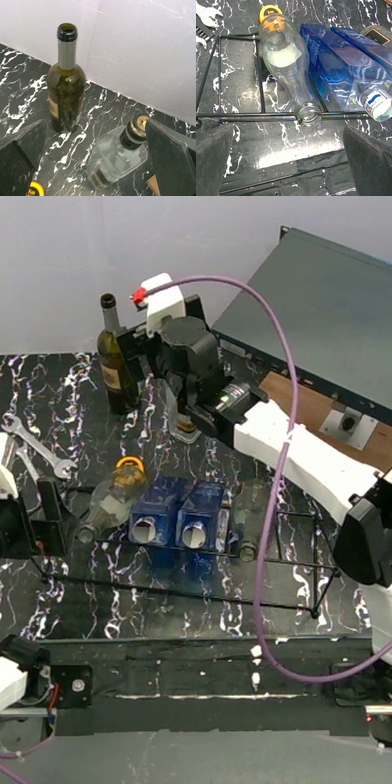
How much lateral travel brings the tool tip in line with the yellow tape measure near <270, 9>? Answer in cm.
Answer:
Left: 4.4 cm
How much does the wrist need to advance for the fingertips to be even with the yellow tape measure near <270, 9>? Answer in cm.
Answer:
About 37.9 cm
